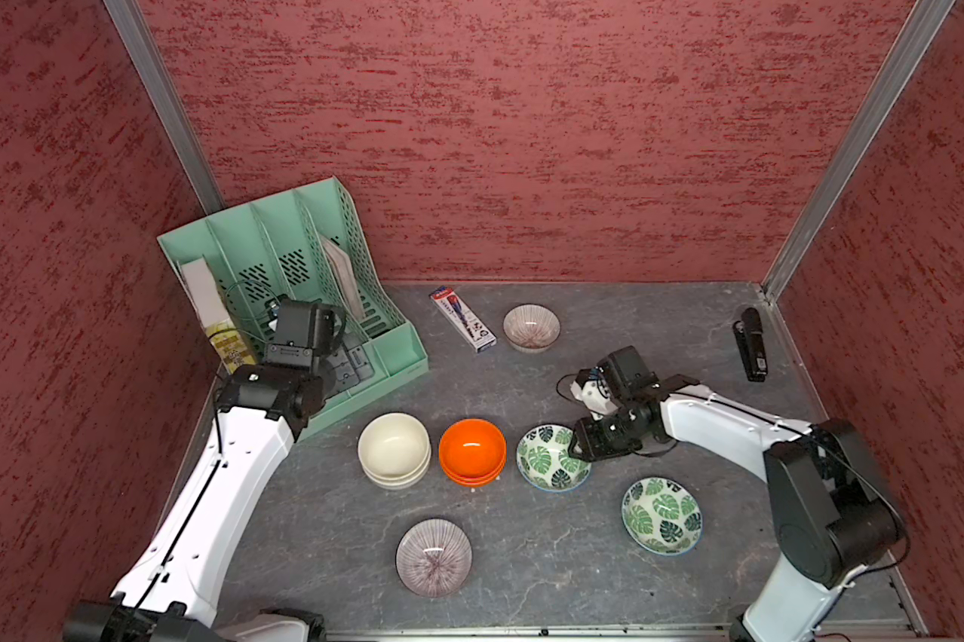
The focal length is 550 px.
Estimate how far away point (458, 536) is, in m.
0.830
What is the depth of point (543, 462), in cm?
94.9
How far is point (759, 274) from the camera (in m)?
1.249
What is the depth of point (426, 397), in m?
1.047
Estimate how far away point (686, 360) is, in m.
1.113
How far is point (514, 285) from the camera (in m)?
1.239
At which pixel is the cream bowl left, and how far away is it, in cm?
(395, 447), 92.7 cm
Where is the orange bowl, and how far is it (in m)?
(471, 453), 0.928 m
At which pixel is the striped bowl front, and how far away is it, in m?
(434, 557), 0.843 m
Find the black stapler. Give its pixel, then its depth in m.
(748, 330), 1.136 m
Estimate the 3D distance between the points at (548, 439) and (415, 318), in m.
0.401
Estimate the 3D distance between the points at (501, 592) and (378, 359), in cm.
45.5
